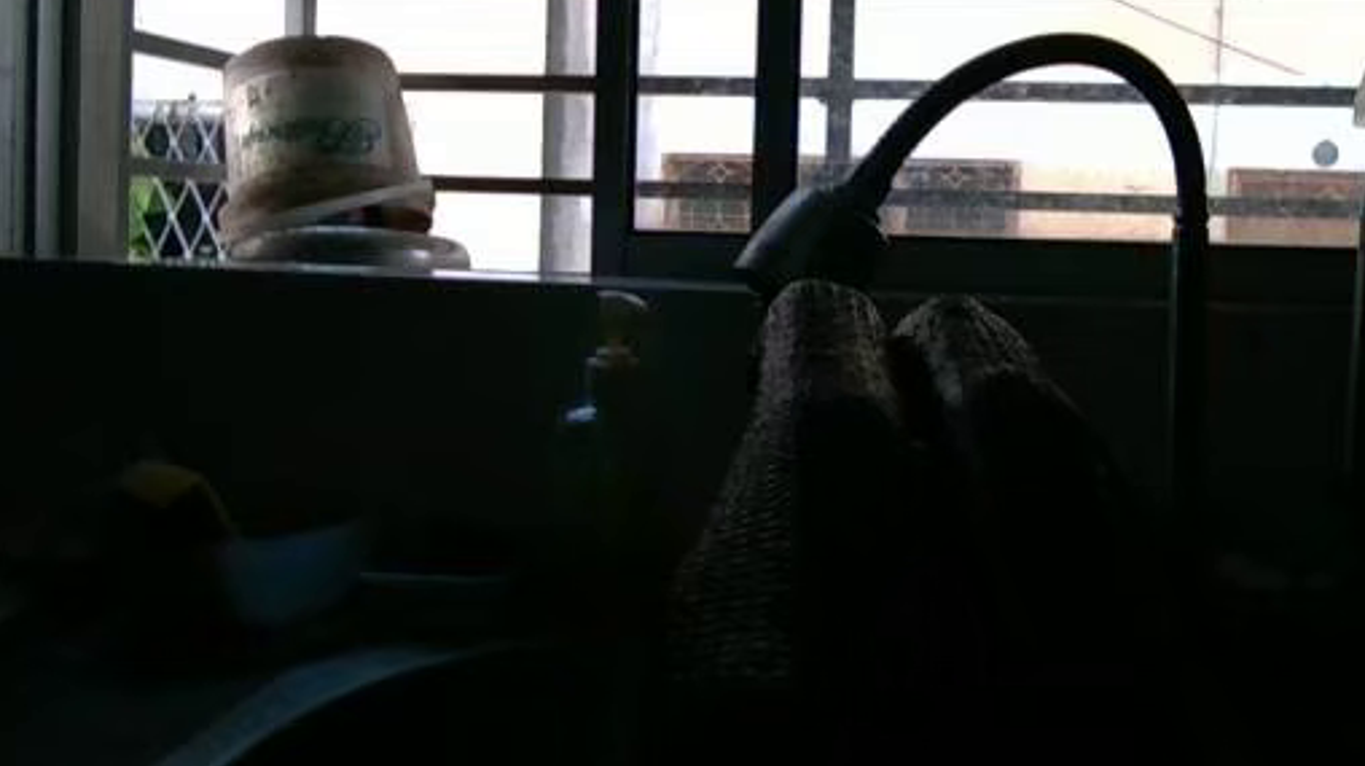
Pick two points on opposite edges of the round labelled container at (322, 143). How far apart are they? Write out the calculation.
Physical size ≈ 15.3 cm
Endpoints: (316, 39), (327, 219)
Size in pixels = √((327 − 316)² + (219 − 39)²) = 180 px
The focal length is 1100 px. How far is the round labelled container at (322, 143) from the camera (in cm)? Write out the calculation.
Distance from the camera = focal length × physical size ÷ size in pixels = 1100 × 15.3 ÷ 180 = 93.5 cm
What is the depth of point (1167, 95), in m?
0.488
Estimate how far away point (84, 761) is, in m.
0.433
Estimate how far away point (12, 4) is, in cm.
75.6
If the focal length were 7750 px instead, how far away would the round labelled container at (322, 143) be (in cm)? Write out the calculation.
Distance from the camera = focal length × physical size ÷ size in pixels = 7750 × 15.3 ÷ 180 = 658.8 cm
